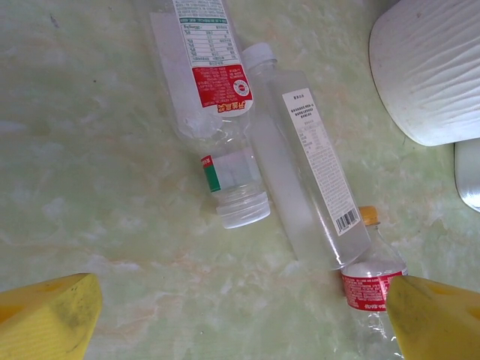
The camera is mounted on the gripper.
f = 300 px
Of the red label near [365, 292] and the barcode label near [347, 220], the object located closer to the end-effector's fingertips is the barcode label.
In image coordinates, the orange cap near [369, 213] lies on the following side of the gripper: right.
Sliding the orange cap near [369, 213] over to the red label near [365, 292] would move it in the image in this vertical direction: down.
